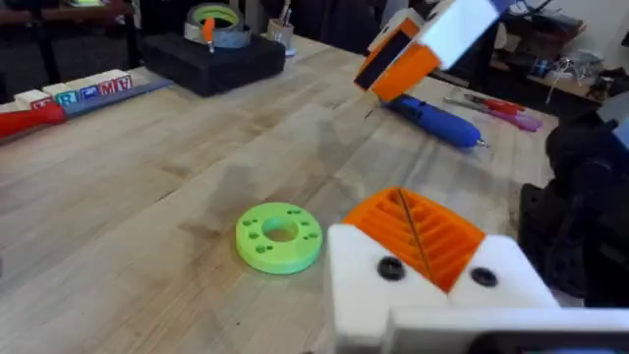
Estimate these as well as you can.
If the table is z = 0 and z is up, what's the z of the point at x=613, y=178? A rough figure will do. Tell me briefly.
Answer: The point at x=613, y=178 is 12cm above the table.
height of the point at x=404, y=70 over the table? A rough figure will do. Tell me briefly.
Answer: Measured up from the table, the point at x=404, y=70 is at 19cm.
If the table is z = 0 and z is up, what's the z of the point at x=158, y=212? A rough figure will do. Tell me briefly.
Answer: Measured up from the table, the point at x=158, y=212 is at 0cm.
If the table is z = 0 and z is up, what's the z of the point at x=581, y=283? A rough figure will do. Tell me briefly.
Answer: The point at x=581, y=283 is 2cm above the table.
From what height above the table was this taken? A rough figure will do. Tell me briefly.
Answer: The lens's height over the table is 28cm.
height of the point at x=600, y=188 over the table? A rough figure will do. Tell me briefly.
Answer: The point at x=600, y=188 is 11cm above the table.
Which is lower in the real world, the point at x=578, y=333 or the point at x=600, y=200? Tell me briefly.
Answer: Of the point at x=578, y=333 and the point at x=600, y=200, the point at x=600, y=200 is lower.
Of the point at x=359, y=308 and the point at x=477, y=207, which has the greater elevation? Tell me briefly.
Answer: Of the point at x=359, y=308 and the point at x=477, y=207, the point at x=359, y=308 is higher.
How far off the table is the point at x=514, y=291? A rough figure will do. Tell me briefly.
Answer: The point at x=514, y=291 is 22cm above the table.
